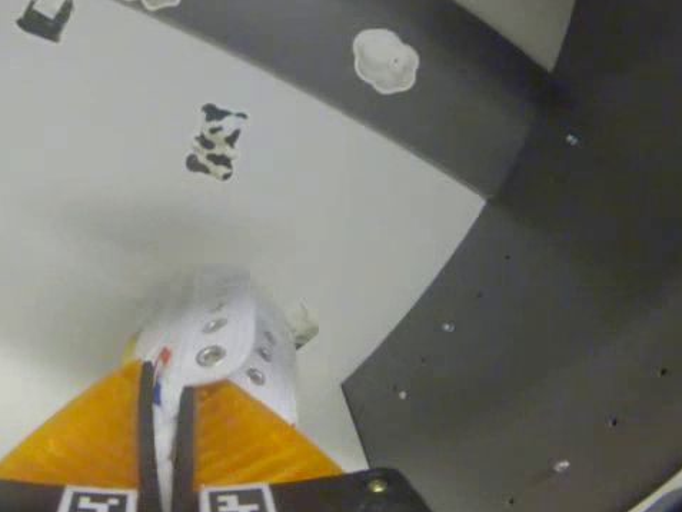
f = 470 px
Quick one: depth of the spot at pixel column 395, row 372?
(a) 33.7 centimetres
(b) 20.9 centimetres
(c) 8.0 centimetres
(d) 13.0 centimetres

a

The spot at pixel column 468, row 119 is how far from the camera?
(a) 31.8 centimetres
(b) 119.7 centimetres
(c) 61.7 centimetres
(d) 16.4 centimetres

a

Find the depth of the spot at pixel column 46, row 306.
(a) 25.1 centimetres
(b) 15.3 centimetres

a

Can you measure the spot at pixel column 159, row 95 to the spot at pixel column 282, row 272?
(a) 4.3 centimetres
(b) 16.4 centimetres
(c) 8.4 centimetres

b

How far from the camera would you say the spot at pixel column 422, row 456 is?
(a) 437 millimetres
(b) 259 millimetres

b

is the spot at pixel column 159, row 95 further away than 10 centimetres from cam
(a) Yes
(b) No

a

